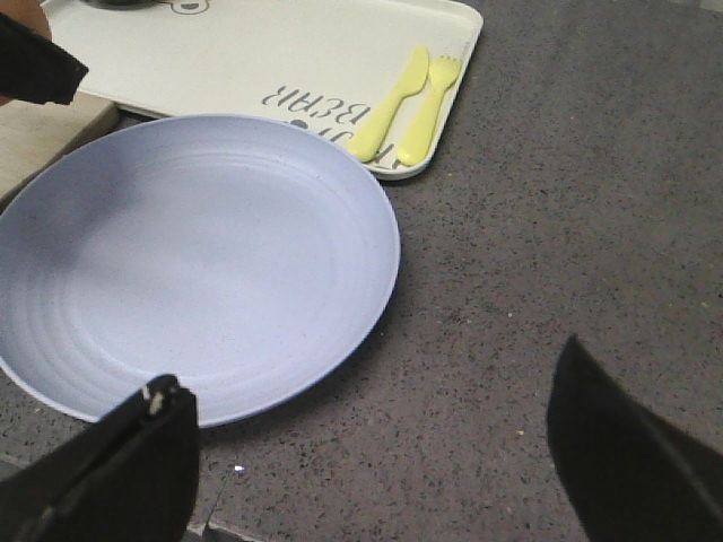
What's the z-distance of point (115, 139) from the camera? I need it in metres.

0.366

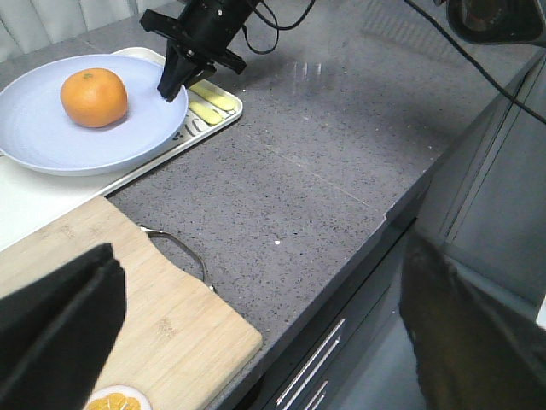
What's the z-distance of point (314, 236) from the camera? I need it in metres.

0.433

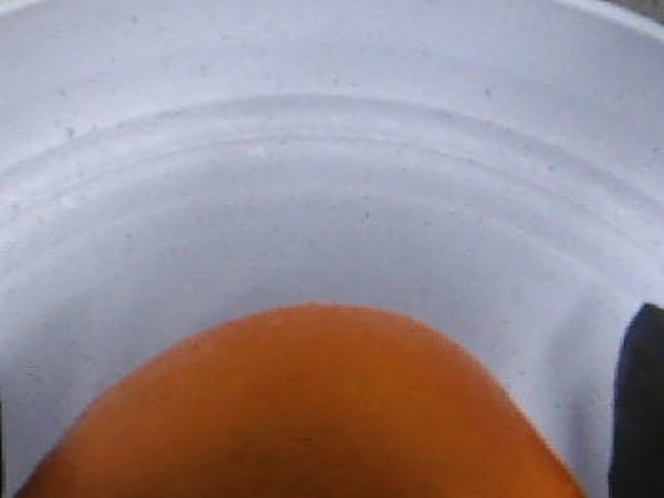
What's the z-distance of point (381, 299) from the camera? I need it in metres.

0.163

